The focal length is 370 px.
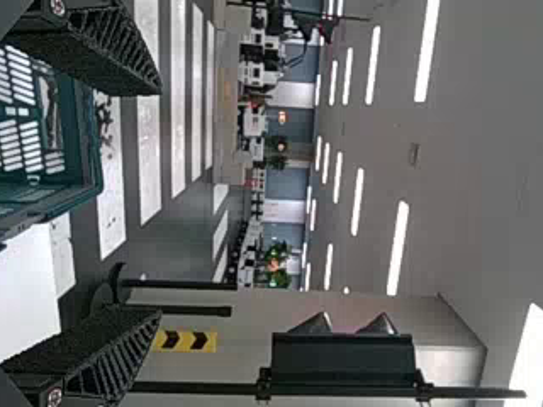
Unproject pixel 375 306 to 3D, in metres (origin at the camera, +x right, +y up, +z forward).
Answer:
(0.889, -0.873, 3.065)

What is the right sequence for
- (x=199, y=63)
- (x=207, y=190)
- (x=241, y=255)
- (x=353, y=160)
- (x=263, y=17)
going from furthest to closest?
(x=241, y=255) → (x=263, y=17) → (x=353, y=160) → (x=207, y=190) → (x=199, y=63)

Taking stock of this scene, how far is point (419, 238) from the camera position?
12.500ft

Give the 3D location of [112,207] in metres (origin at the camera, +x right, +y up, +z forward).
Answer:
(-1.117, -0.030, 2.693)

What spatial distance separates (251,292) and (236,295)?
143 mm

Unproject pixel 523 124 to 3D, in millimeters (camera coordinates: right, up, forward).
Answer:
(1624, 510, 2238)

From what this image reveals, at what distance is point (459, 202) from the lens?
119.01 inches

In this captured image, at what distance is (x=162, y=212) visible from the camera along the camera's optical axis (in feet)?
12.70

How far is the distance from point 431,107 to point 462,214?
1.30 m

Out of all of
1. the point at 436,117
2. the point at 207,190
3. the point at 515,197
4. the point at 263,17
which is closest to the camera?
the point at 515,197

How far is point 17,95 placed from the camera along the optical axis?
47.1 centimetres

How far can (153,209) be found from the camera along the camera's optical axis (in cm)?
358.0

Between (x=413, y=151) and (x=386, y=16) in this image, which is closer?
(x=413, y=151)

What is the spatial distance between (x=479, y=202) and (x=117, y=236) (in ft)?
9.00

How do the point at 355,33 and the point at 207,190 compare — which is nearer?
the point at 207,190

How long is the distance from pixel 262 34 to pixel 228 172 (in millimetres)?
3807

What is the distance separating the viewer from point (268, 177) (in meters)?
12.96

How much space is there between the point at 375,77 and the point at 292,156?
6795mm

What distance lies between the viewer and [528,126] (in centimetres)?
218.8

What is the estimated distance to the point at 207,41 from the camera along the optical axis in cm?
551.8

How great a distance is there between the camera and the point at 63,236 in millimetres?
2099

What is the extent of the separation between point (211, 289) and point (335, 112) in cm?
782.0

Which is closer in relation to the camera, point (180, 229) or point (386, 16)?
point (180, 229)
